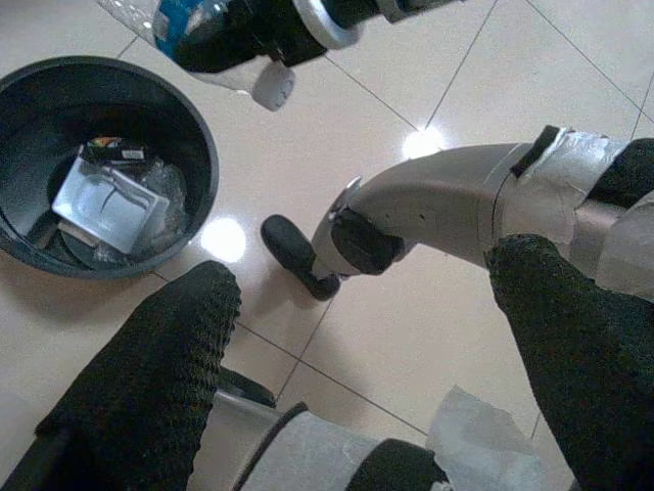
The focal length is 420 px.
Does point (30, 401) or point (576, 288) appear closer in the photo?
point (576, 288)

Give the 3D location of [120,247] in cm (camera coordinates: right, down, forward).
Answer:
(-30.1, 0.3, 59.6)

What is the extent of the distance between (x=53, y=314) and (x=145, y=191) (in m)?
0.22

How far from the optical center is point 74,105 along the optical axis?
0.54 metres

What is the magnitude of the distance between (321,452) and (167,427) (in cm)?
12.5

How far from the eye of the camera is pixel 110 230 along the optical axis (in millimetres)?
585

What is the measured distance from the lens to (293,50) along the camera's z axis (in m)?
0.23

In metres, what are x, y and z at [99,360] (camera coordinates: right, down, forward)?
(-0.035, 0.018, 0.064)

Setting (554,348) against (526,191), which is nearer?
(554,348)

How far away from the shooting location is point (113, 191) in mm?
577

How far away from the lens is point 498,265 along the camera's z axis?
0.10 meters

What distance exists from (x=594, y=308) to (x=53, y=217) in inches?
26.59

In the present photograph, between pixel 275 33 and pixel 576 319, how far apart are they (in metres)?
0.22

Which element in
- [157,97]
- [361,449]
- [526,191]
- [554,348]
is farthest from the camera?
[157,97]

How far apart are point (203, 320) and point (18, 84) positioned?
54.0 cm

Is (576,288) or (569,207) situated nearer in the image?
(576,288)

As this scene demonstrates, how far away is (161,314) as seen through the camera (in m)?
0.07

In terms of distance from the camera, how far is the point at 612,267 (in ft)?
0.65

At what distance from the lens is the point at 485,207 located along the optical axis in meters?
0.26

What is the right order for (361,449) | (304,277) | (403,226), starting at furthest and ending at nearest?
(304,277)
(403,226)
(361,449)

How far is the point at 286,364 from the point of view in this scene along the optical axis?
0.69 metres

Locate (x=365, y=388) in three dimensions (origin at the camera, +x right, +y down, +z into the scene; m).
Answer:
(0.061, 0.250, 0.730)
